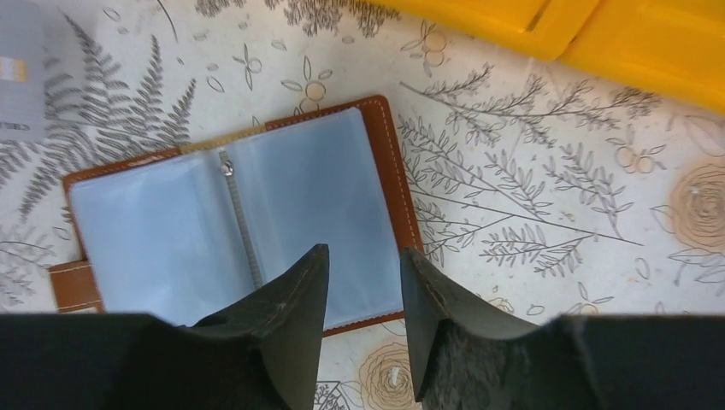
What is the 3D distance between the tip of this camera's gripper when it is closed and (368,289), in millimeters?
27

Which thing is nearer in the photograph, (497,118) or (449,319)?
(449,319)

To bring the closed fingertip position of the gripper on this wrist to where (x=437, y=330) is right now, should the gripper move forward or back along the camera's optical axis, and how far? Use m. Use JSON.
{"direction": "back", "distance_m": 0.076}

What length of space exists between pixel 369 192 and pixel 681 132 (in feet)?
0.495

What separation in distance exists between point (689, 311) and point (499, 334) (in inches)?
6.95

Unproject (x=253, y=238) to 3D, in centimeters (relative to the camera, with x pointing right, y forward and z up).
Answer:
(-5.2, 17.1, -1.4)

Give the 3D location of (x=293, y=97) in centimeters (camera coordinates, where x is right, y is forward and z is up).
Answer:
(-3.4, 17.5, 5.3)

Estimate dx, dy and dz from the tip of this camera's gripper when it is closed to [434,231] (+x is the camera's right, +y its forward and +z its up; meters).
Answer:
(0.034, 0.028, 0.007)

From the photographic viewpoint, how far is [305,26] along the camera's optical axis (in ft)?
0.570

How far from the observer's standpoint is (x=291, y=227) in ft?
0.556

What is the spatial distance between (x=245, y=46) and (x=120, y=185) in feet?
0.282

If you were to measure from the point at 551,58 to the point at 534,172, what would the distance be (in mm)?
53

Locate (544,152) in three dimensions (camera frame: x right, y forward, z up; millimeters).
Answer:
(85, 175, 27)

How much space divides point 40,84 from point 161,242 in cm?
8.8

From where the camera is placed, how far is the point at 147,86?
0.176 meters

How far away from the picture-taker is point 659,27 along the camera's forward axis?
0.128m

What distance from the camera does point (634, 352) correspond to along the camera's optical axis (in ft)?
0.103

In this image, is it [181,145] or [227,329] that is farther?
[181,145]

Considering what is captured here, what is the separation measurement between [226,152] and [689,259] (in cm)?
22.7

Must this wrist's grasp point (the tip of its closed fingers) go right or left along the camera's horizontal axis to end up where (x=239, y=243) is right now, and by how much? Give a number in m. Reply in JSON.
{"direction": "left", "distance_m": 0.058}

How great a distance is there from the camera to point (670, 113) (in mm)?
173

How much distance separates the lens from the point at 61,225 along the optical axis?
0.180 m

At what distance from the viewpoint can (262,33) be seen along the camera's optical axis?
0.174 m

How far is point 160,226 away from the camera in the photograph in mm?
167

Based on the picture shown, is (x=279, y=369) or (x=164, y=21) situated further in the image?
(x=164, y=21)
